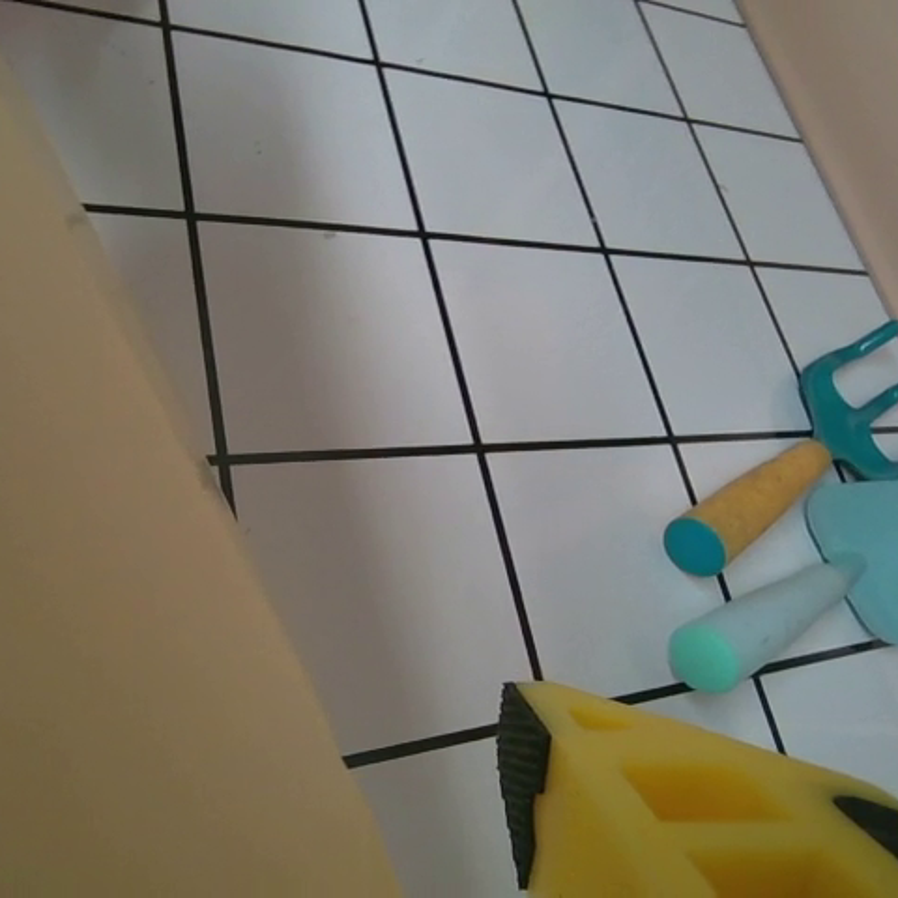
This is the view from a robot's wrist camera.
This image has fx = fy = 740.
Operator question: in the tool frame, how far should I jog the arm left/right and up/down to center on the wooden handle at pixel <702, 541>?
Right by 136 mm, down by 83 mm
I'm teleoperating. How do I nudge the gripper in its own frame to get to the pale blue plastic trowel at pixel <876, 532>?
Right by 236 mm, down by 104 mm, forward by 211 mm
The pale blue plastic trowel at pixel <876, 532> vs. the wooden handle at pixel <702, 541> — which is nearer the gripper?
The wooden handle
